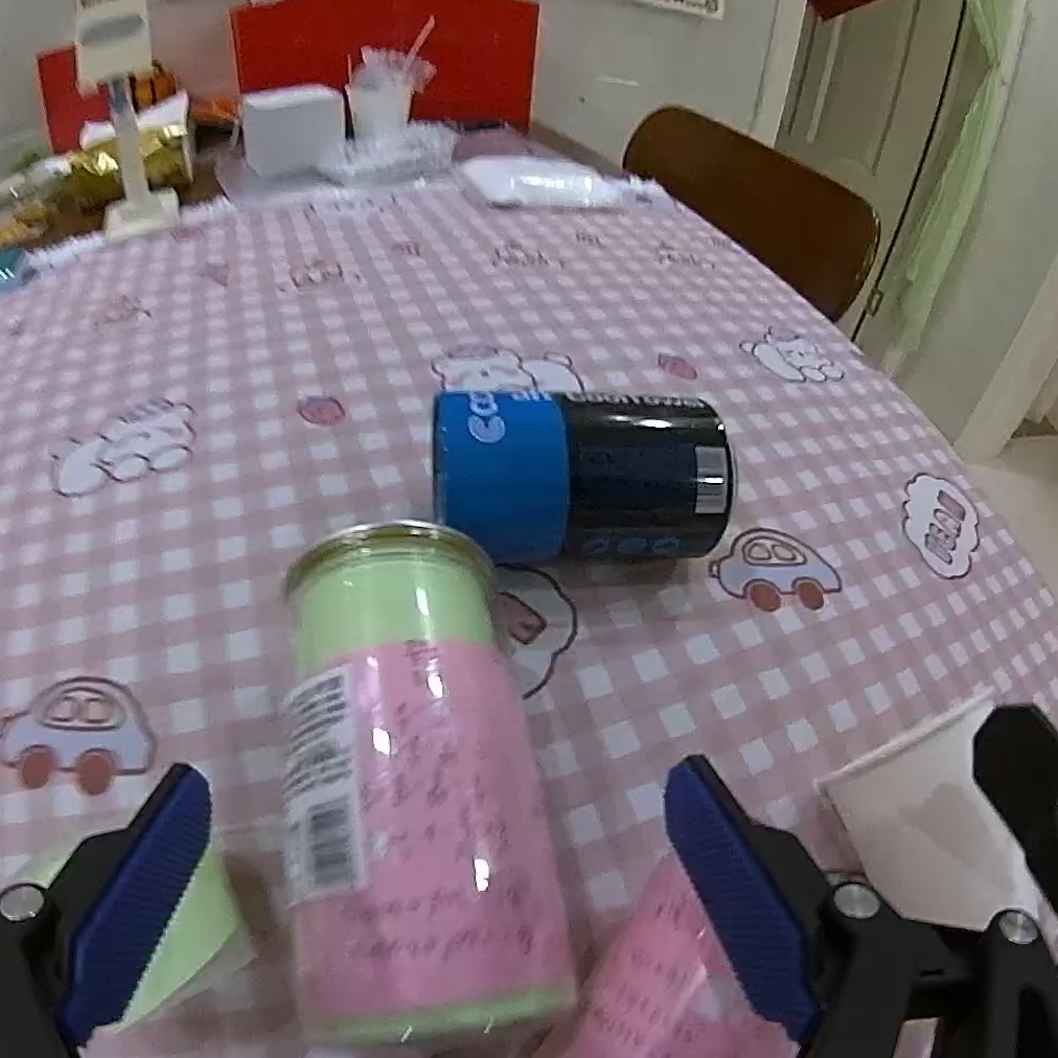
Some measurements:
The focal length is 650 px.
(1) In a depth map where nearer surfaces are rendered brighter, which of the white paper cup at column 380, row 110 or the blue-capped can at column 600, row 478 would appear darker?
Solution: The white paper cup.
(2) If I want to set a napkin beside the blue-capped can at column 600, row 478 on the side away from the white paper cup at column 380, row 110, which side of the blue-capped can at column 600, row 478 is that in the image, left or right?
Solution: Right.
